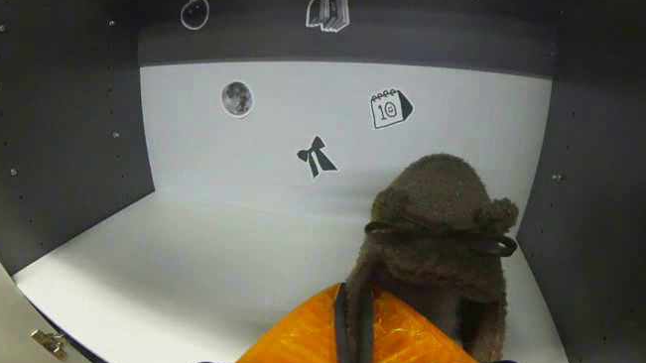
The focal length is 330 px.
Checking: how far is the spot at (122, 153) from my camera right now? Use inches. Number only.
14.2
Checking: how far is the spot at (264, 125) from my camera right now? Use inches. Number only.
13.5
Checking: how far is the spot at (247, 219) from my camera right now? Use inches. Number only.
15.1
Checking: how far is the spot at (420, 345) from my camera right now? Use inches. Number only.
3.6
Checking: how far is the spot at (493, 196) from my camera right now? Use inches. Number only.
12.0
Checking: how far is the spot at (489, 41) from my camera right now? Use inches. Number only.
9.4
